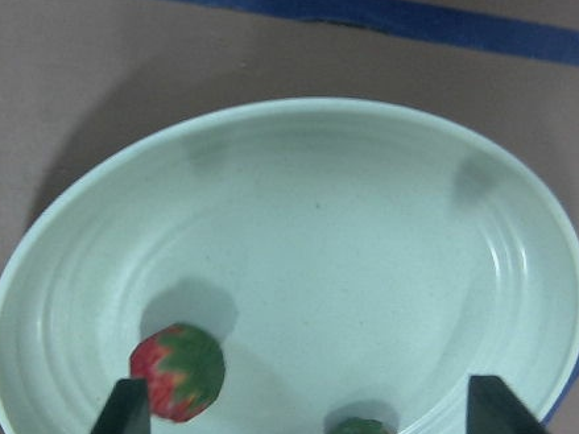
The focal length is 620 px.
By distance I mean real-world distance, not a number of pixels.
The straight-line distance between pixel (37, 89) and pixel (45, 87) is 2mm.
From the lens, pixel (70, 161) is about 178mm away.
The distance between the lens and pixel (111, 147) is 178mm.
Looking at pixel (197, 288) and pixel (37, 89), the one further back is pixel (197, 288).
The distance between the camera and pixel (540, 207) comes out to 181mm.
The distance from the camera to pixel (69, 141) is 175mm.
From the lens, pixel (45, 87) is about 167mm away.
